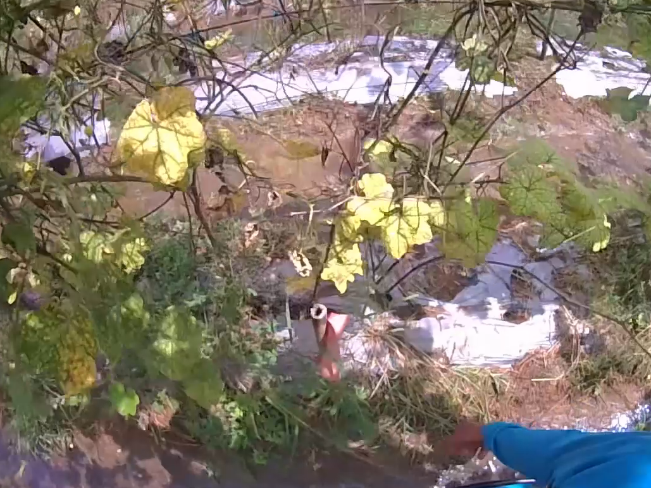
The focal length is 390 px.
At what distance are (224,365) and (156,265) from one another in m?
0.498

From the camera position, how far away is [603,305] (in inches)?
45.20

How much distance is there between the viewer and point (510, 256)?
1325 mm

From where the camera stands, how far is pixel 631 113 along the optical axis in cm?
33.2

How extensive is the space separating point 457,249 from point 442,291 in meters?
0.732

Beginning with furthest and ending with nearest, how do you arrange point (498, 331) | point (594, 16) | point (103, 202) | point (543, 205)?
point (498, 331), point (103, 202), point (543, 205), point (594, 16)

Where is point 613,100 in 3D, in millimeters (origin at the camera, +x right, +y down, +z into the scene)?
(362, -190, 372)

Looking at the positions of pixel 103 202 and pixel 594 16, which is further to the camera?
pixel 103 202

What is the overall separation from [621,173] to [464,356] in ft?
4.638

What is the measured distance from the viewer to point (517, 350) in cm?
115.2

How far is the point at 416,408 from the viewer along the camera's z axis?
112.2 centimetres

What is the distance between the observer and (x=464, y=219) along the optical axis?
0.564 m

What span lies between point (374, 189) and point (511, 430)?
0.422 meters

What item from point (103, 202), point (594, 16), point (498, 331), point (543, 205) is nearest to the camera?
point (594, 16)

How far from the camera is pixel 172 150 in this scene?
335 millimetres

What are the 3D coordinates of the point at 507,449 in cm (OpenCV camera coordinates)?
(25.8, 31.0, 47.3)

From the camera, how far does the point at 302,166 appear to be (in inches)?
78.52

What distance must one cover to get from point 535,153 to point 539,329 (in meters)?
0.842

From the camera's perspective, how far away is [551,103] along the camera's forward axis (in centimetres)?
175.1

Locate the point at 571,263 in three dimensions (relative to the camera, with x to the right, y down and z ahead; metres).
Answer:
(0.901, 0.073, 1.229)

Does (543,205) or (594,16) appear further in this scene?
(543,205)

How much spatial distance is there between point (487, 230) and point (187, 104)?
0.478 m

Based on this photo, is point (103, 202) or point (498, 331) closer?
point (103, 202)
